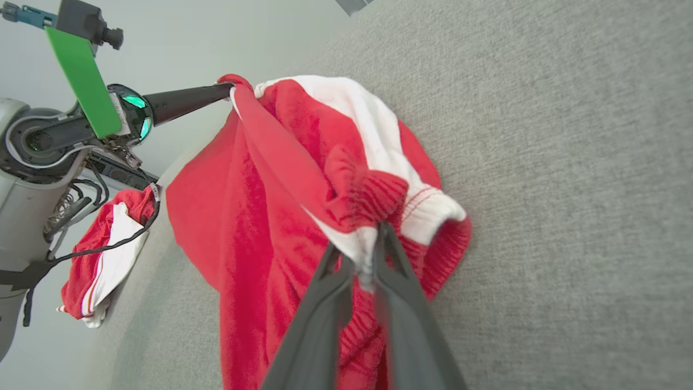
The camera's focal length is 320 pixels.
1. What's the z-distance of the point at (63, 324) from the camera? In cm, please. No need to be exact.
About 78 centimetres.
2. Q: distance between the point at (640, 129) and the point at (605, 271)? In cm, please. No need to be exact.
About 5 centimetres.
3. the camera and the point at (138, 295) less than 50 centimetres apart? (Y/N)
Y.
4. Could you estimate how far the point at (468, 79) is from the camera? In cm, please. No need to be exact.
About 16 centimetres.
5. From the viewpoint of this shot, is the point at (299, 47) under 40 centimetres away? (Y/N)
N.
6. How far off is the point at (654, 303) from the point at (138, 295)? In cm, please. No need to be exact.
About 44 centimetres.
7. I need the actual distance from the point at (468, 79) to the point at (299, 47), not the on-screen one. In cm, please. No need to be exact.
About 65 centimetres.
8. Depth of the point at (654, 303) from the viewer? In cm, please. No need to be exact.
About 8 centimetres.
